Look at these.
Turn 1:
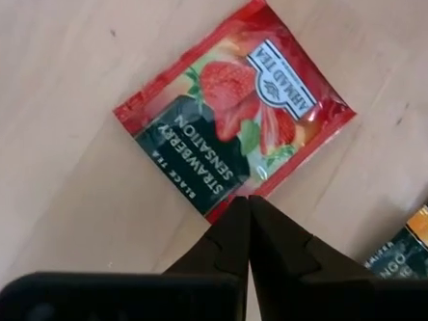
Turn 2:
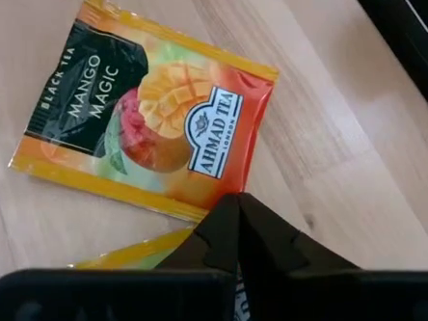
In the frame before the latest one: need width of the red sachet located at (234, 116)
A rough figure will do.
72 mm
